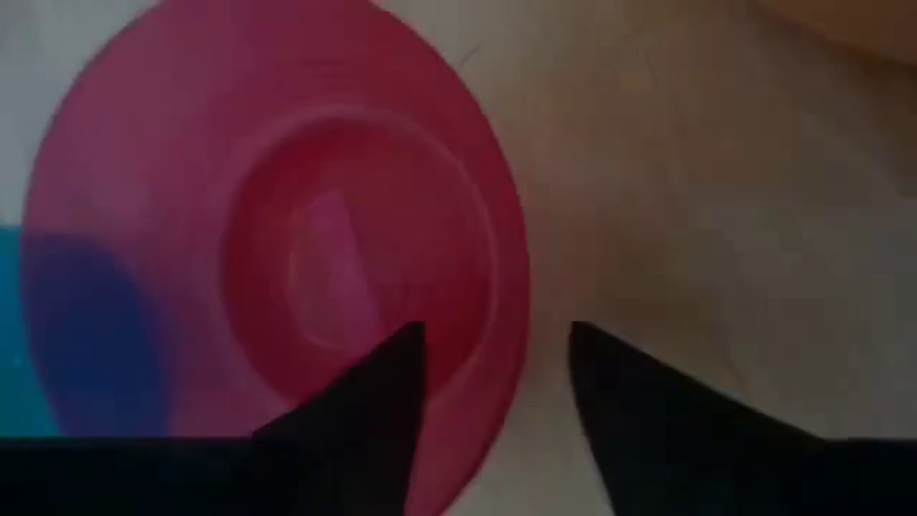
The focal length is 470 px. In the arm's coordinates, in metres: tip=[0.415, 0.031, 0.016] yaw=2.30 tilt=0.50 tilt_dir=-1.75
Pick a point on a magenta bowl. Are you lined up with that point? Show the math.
Magenta bowl: pixel (272, 245)
Where the gripper would land: (516, 337)
Error right in the image ≈ -0.079 m
Error up in the image ≈ 0.026 m
Image right, in the arm's axes = (cos(yaw), sin(yaw)) = (cos(2.30), sin(2.30)) = (-0.666, 0.746)
Image up, in the arm's axes = (-sin(yaw), cos(yaw)) = (-0.746, -0.666)
Move = error right × image right + error up × image up = -0.079 × (-0.666, 0.746) + 0.026 × (-0.746, -0.666) = (0.033, -0.076) m
Target = tip + move = (0.415, 0.031) + (0.033, -0.076) = (0.448, -0.045) m
Distance to move = √(0.033² + (-0.076)²) = 0.083 m
Lined up (within 0.02 m)? 0.083 ≥ 0.02, so no
